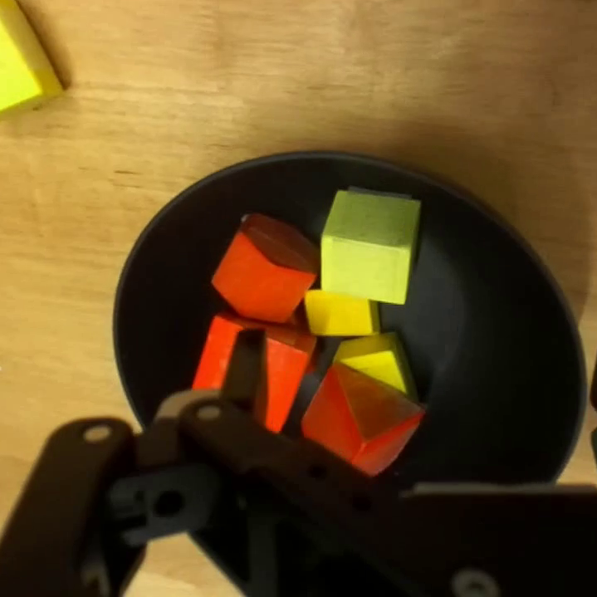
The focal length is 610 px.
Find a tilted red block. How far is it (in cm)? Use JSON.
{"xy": [363, 418], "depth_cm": 24.1}
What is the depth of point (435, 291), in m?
0.262
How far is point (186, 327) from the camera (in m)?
0.257
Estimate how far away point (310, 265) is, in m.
0.240
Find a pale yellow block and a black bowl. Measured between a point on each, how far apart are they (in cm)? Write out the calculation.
Pale yellow block: pixel (371, 249), depth: about 21.9 cm
Black bowl: pixel (508, 331), depth: about 24.2 cm
Offset across the image: about 6.4 cm
Depth offset = 24.2 - 21.9 = 2.3 cm
Total distance = sqrt(offset across the image^2 + depth offset^2) = sqrt(6.4^2 + 2.3^2) = 6.8 cm
